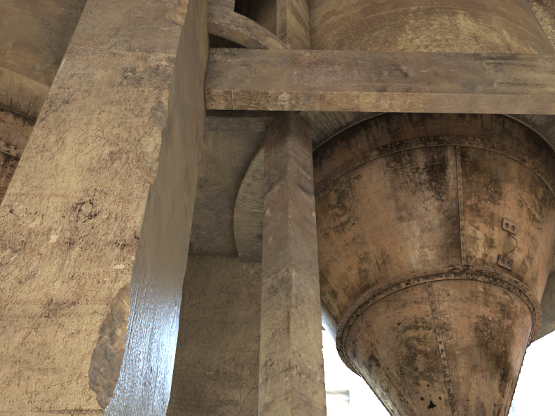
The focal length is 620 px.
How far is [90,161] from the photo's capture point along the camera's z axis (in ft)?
9.77

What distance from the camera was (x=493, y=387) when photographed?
196 inches

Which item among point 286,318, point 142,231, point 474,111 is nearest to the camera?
point 142,231

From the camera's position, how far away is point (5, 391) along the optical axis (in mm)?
2046

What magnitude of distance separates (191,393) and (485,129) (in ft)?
12.5

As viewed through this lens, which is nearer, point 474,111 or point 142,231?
point 142,231

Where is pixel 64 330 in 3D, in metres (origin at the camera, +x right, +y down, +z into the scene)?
(-0.78, 0.45, 2.24)

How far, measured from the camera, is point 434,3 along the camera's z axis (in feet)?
21.1

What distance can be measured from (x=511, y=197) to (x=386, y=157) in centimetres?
121

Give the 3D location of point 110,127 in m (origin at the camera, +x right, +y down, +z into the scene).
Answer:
(-0.83, -0.39, 3.18)

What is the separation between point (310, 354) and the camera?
13.1ft

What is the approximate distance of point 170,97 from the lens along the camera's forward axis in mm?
3495

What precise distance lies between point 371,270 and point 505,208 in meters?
1.35

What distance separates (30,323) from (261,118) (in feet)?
13.1

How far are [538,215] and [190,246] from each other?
381cm

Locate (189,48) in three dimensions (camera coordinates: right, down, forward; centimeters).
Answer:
(-57, -103, 429)

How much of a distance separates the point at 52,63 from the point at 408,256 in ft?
12.3

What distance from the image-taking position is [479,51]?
5.79 m

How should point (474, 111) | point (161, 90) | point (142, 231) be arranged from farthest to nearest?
point (474, 111), point (161, 90), point (142, 231)

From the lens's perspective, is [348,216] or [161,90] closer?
[161,90]

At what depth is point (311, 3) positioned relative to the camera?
7.30 m

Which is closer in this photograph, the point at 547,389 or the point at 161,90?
the point at 161,90

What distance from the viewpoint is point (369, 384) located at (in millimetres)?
5675
